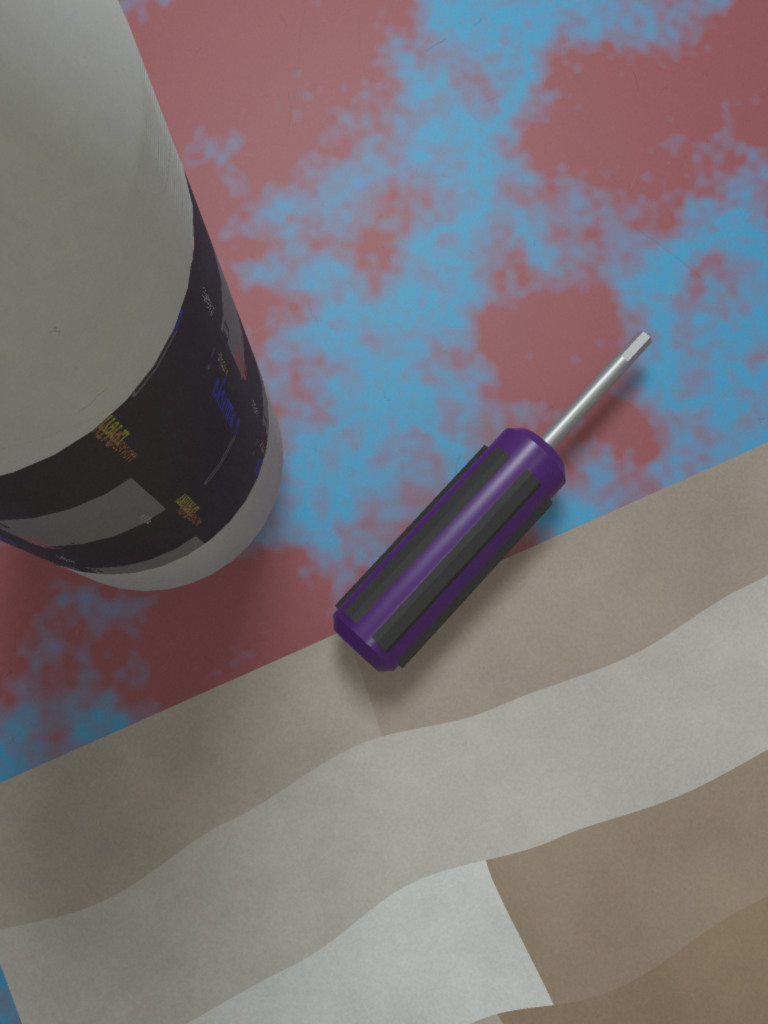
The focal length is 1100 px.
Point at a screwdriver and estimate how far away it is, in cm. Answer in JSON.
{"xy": [463, 533], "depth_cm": 28.9}
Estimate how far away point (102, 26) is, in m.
0.129
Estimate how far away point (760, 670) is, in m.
0.306
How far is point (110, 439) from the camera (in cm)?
17.1
